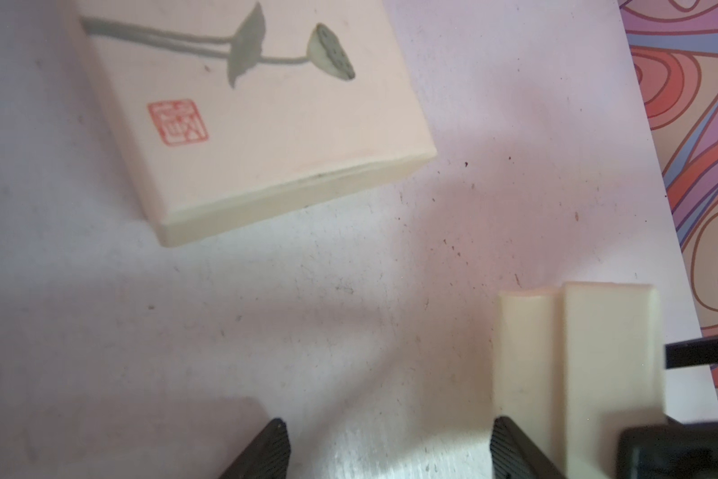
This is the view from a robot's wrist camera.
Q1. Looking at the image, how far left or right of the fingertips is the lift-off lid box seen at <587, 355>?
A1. Right: 56 millimetres

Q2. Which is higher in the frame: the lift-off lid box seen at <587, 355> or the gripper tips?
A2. The lift-off lid box seen at <587, 355>

